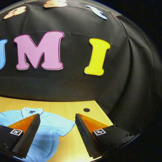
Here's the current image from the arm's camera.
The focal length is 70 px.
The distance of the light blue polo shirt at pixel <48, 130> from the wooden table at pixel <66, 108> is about 27.8 cm.
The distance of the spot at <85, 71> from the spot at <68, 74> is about 13.1 cm.
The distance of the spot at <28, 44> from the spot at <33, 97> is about 49.6 cm.
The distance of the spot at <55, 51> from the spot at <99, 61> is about 32.6 cm.
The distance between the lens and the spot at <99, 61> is 52.4 cm.
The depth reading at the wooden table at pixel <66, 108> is 54.3 cm.
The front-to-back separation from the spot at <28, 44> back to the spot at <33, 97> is 19.3 cm.
